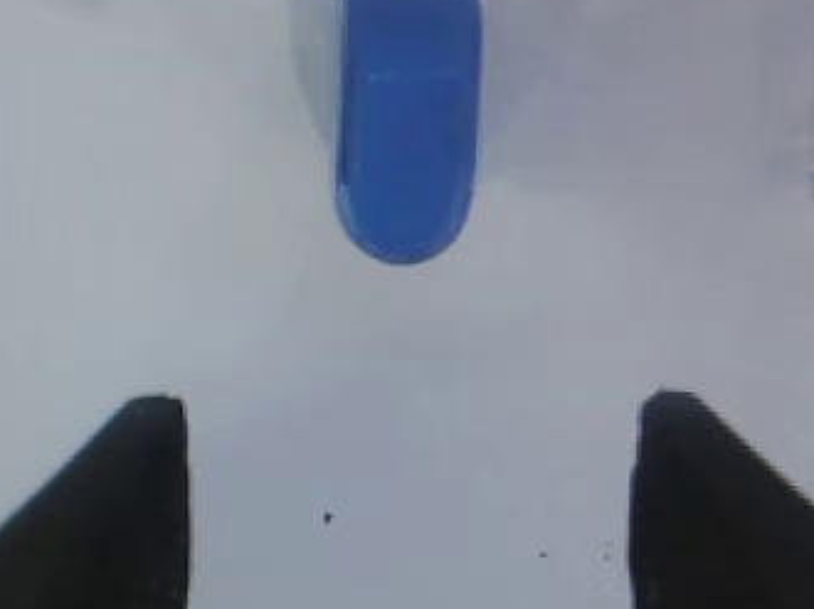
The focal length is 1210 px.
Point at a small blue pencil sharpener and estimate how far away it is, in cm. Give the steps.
Position in the image: (408, 30)
Endpoints: (341, 117), (476, 123)
Size in pixels = √((476 − 341)² + (123 − 117)²) = 135 px
Physical size ≈ 1.8 cm
Distance from the camera = focal length × physical size / size in pixels = 1210 × 1.8 / 135 = 16.1 cm
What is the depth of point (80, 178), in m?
0.197
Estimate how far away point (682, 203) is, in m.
0.203
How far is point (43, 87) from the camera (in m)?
0.191
